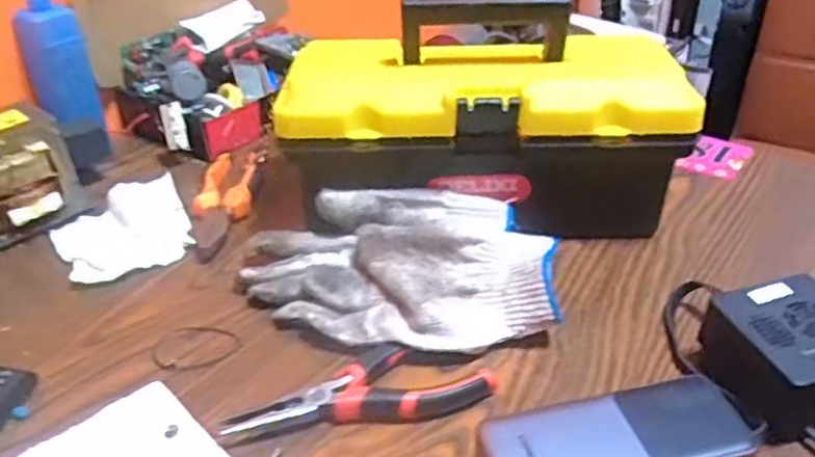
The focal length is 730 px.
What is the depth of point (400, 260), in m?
0.47
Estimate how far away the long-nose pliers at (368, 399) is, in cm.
43.2
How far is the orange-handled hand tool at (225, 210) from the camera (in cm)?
59.1
